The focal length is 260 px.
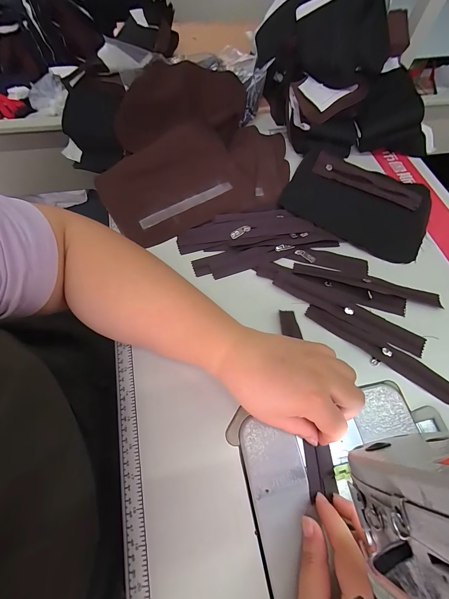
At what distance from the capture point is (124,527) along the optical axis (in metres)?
0.237

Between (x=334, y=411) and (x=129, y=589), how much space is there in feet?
0.731

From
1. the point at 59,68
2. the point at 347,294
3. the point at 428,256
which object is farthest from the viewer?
the point at 59,68

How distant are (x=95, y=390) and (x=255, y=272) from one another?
0.293 meters

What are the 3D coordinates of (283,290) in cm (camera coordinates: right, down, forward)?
(7.4, -1.1, 33.3)

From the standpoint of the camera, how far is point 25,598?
16.4 centimetres

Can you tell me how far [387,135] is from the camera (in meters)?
0.427

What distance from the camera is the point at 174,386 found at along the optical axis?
27.7 cm

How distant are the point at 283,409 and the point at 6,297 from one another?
24.7 centimetres

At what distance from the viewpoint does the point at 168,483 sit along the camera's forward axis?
9.53 inches

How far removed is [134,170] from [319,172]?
0.291 metres

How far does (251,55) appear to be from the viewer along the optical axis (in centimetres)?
47.8

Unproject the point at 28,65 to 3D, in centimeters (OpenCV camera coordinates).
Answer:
(-45.0, -53.8, 60.9)

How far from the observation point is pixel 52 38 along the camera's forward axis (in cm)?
60.4

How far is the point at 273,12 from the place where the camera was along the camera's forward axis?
1.496 ft

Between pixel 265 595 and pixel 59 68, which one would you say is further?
pixel 59 68

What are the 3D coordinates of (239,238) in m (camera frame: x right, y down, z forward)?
(0.021, -0.082, 0.359)

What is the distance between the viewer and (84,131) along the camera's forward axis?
418mm

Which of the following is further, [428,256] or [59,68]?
[59,68]

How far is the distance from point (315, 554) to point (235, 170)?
0.446 metres

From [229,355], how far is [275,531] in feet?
0.507

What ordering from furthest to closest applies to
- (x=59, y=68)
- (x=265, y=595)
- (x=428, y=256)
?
(x=59, y=68)
(x=428, y=256)
(x=265, y=595)

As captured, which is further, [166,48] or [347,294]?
[166,48]
